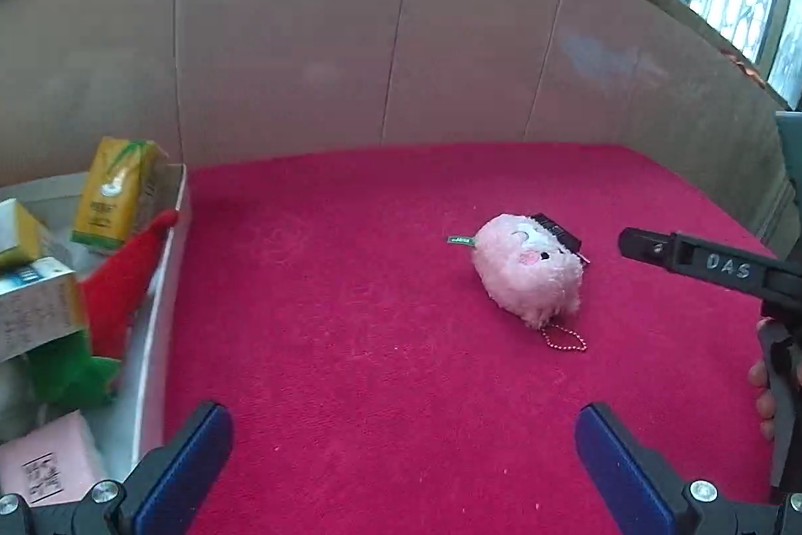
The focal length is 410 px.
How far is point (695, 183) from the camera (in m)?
0.81
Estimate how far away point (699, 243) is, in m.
0.15
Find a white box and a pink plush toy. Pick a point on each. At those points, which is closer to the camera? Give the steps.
White box: at (123, 450), depth ~ 14.0 cm
Pink plush toy: at (529, 273), depth ~ 22.1 cm
Depths: 14.0 < 22.1
Closer to the camera: white box
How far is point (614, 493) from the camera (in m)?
0.08
